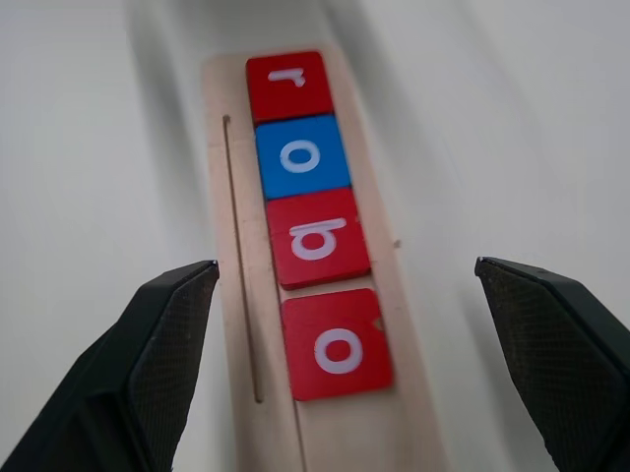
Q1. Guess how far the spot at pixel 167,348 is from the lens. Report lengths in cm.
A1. Roughly 6.8 cm.

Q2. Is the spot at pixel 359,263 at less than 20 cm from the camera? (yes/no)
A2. yes

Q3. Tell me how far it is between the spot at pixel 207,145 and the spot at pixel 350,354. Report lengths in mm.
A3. My estimate is 86 mm.

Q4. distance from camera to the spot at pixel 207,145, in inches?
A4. I'd say 5.4 in.

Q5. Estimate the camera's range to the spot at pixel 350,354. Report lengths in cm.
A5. I'd say 10.7 cm.

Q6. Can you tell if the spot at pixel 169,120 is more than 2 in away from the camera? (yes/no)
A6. yes

